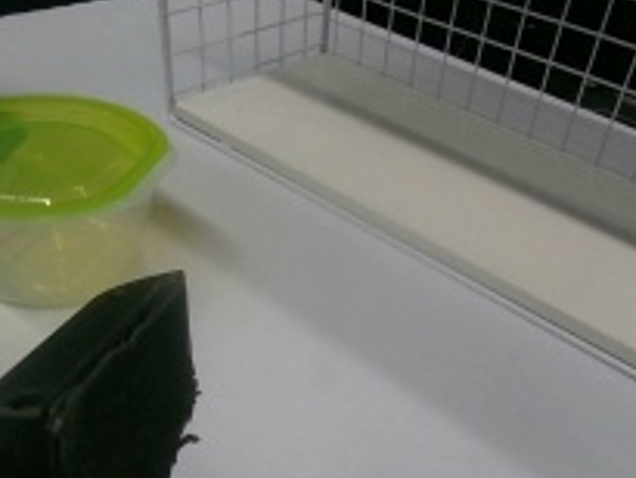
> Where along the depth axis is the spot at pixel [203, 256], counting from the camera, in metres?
0.351
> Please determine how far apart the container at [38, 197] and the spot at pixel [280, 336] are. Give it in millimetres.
115
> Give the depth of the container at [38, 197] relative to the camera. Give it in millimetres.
285
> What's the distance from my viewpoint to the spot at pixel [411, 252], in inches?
14.3
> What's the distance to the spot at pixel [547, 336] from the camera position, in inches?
12.5
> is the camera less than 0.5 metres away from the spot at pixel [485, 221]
Yes.
